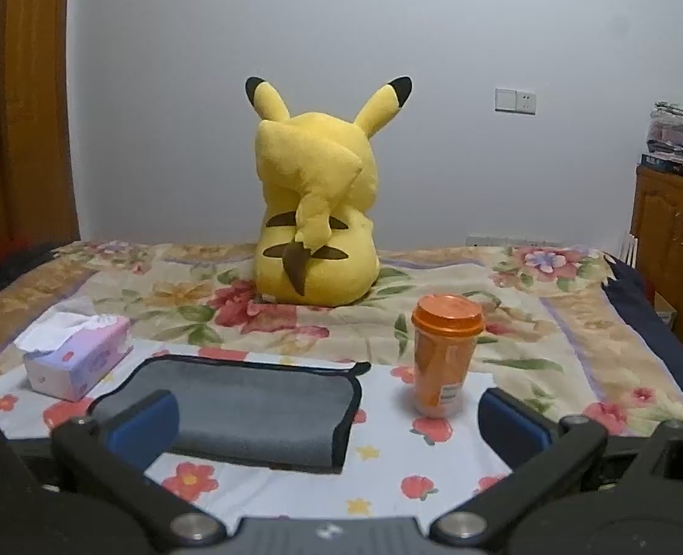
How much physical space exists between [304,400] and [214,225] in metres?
1.51

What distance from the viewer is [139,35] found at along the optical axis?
1634 millimetres

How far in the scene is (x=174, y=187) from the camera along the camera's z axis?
186.4 cm

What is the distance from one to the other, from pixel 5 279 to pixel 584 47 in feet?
6.83

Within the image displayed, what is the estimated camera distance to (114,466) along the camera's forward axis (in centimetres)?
6.8

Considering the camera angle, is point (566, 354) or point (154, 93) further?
point (154, 93)

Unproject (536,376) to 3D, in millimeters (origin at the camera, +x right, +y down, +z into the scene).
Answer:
(285, 142, 609)

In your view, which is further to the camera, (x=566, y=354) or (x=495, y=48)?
(x=495, y=48)

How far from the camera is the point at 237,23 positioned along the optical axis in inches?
62.95

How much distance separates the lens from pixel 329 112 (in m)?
1.70

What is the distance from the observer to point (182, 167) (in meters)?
1.83

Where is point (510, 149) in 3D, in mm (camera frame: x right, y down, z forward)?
(674, -511, 1673)

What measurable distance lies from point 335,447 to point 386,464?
5.9cm

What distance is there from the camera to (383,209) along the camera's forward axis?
71.43 inches

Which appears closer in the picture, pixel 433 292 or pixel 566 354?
pixel 566 354

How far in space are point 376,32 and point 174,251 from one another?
3.746ft

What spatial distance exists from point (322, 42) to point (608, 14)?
3.970 feet

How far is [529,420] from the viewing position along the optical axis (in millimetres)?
102

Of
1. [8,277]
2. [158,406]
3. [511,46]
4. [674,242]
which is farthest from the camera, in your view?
[511,46]

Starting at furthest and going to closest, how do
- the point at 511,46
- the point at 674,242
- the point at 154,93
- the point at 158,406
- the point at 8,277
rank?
the point at 154,93 → the point at 511,46 → the point at 674,242 → the point at 8,277 → the point at 158,406

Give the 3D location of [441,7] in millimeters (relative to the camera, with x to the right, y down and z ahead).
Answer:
(391, -1052, 1511)

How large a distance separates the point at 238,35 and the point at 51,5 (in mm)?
930

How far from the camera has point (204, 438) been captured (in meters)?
0.44
